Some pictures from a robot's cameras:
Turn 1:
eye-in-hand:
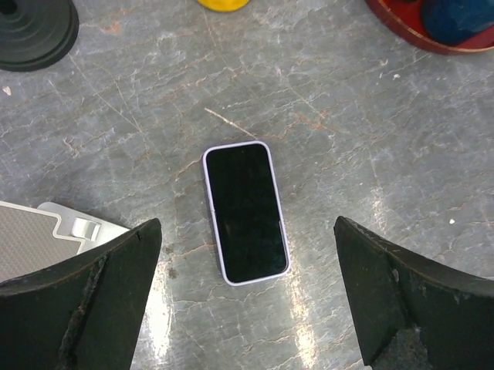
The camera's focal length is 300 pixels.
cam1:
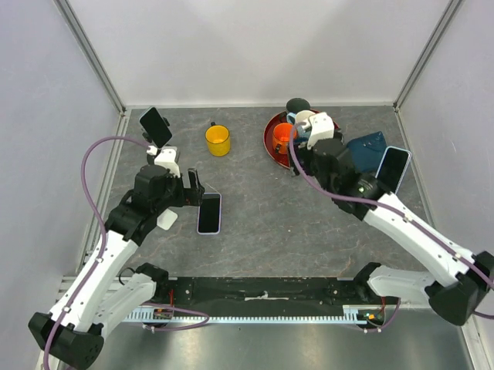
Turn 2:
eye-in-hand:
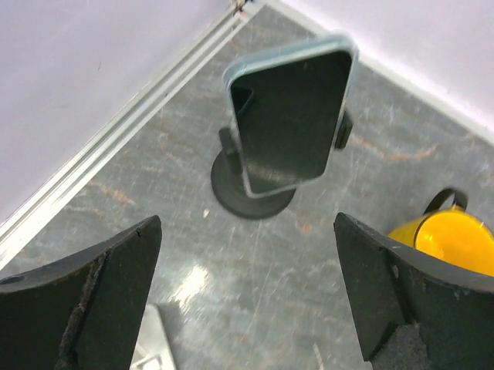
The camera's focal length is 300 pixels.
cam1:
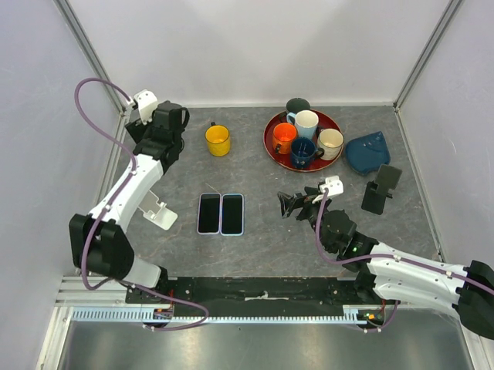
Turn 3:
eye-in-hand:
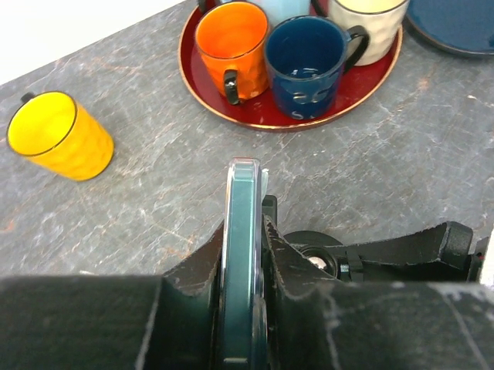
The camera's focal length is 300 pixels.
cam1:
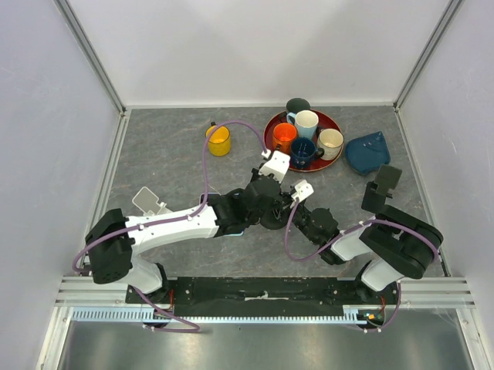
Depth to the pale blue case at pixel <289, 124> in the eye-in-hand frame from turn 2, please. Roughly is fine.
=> I'd estimate 196 mm.
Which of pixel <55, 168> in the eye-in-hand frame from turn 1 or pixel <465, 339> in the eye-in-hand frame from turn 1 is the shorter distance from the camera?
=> Pixel <465, 339> in the eye-in-hand frame from turn 1 is the nearer one.
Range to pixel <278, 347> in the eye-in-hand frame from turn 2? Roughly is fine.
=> Roughly 341 mm from the viewpoint.
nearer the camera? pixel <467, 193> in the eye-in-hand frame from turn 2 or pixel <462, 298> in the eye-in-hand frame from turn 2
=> Pixel <462, 298> in the eye-in-hand frame from turn 2.
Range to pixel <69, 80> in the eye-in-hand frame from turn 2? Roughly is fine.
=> Maybe 369 mm.
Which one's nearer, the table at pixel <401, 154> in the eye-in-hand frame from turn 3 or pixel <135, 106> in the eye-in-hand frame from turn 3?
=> The table at pixel <401, 154> in the eye-in-hand frame from turn 3, it seems.
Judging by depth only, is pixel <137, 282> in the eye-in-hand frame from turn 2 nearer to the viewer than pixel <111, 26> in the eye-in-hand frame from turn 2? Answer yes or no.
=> Yes.
